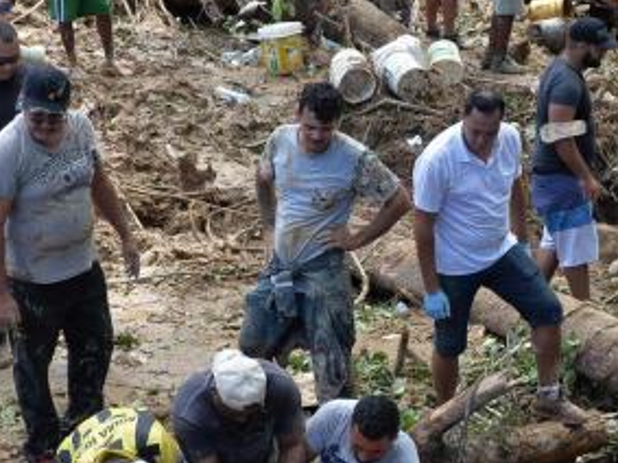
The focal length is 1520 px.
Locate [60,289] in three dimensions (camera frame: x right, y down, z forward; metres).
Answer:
(-1.04, 0.24, 6.32)

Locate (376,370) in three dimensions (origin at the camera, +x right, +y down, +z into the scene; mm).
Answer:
(328, 678, 7462)

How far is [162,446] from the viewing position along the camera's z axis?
5.39 m

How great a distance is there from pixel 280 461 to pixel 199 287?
9.87ft

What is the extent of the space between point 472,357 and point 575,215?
87cm

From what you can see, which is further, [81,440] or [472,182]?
[472,182]

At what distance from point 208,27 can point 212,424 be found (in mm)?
8068

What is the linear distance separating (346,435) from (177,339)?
2539 mm

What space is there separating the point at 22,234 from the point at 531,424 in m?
2.26

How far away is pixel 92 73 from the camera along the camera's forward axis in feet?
38.0

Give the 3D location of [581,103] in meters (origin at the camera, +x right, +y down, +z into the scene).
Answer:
(1.32, -0.62, 7.55)

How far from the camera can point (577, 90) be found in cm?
752

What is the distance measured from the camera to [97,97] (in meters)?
11.1

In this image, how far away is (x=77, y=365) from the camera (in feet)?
21.5

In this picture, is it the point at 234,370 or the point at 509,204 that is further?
the point at 509,204

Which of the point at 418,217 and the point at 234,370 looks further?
the point at 418,217

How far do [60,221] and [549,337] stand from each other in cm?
210

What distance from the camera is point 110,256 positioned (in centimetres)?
902

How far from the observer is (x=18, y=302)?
20.7 ft

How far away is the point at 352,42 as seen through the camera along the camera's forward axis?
483 inches

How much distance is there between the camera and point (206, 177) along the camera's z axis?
385 inches
